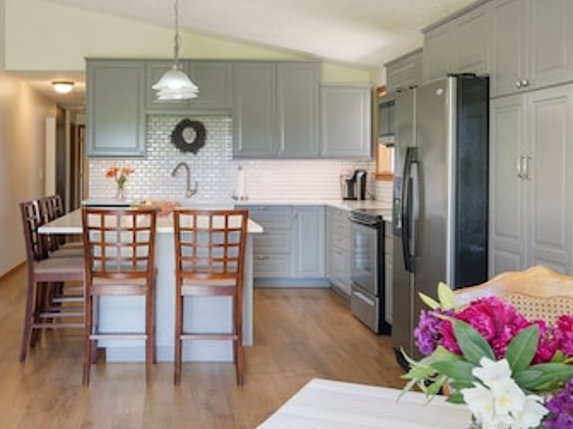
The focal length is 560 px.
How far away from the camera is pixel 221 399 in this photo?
3125mm

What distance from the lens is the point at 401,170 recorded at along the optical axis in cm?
385

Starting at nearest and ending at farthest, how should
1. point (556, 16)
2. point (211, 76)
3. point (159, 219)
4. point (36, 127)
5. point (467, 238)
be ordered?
point (556, 16) → point (467, 238) → point (159, 219) → point (211, 76) → point (36, 127)

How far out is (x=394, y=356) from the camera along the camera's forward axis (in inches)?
157

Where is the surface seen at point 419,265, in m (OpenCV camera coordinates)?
(0.76, 0.29, 3.57)

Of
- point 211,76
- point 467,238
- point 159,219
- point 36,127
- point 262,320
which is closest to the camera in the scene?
point 467,238

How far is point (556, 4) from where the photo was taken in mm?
2692

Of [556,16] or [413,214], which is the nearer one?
[556,16]

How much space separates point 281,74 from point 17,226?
11.8ft

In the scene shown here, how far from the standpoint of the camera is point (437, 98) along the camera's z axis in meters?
3.30

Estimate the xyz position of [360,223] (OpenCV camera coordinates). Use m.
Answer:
(0.57, 0.06, 4.80)

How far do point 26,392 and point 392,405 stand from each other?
2452 mm

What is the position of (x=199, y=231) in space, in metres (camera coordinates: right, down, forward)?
(-0.51, 0.10, 3.27)

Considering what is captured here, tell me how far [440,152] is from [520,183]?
465 millimetres

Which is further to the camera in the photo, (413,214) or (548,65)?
(413,214)

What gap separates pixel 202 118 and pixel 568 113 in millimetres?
4032

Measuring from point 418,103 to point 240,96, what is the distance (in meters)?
2.75

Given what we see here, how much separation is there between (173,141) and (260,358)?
293 centimetres

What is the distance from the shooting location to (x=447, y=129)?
3.21 metres

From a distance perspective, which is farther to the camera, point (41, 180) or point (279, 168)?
point (41, 180)

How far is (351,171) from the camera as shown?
21.3ft

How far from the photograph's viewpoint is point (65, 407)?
2875 millimetres

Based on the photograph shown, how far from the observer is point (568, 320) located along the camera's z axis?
952 millimetres
